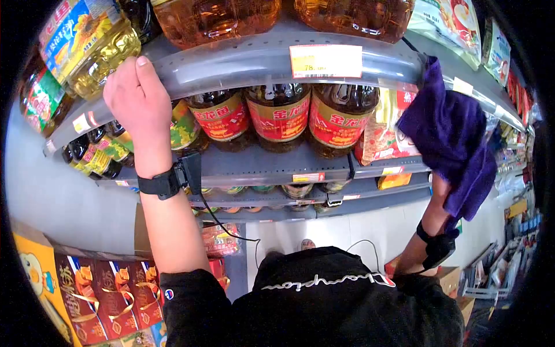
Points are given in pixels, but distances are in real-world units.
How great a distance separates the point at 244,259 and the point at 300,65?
4.754 ft

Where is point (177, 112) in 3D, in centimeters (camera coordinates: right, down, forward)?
(-25.8, -14.0, 39.5)

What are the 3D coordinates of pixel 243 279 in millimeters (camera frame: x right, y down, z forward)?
(-283, 957, 1258)

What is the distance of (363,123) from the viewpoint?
347mm

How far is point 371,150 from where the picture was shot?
468mm

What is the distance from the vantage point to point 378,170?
0.518 m

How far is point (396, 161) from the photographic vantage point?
0.499 m

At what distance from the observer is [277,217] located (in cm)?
126.9

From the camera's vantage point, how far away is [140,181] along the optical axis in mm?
188

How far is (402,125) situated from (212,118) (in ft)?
1.236

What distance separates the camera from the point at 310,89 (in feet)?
1.164

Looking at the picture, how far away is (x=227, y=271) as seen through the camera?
1.222 meters

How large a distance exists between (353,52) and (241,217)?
51.94 inches

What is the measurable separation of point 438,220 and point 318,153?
0.400 meters

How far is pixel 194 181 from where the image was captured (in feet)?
0.830

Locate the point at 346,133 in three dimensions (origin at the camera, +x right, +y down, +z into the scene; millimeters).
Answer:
(160, -75, 380)
